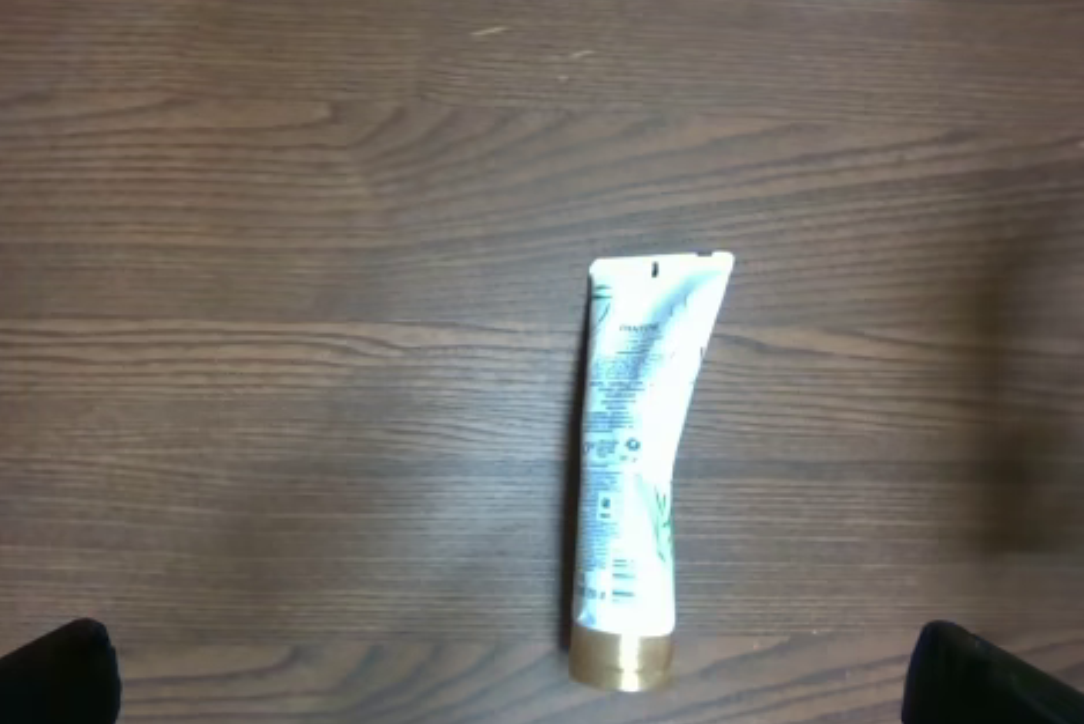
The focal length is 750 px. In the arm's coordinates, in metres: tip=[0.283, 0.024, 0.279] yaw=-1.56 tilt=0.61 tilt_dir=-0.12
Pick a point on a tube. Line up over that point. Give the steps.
Tube: pixel (657, 292)
Spot straight below the gripper: (442, 550)
Offset right in the image ~ 0.103 m
Offset up in the image ~ 0.127 m
Image right, in the arm's axes = (cos(yaw), sin(yaw)) = (cos(-1.56), sin(-1.56)) = (0.011, -1.000)
Image up, in the arm's axes = (-sin(yaw), cos(yaw)) = (1.000, 0.011)
Move = offset right * image right + offset up * image up = 0.103 * (0.011, -1.000) + 0.127 * (1.000, 0.011) = (0.128, -0.102) m
Goal = tip + move = (0.283, 0.024) + (0.128, -0.102) = (0.411, -0.078) m
Distance to move = sqrt(0.128**2 + (-0.102)**2) = 0.164 m
Lined up before the move (within 0.02 m)? 0.164 >= 0.02, so no
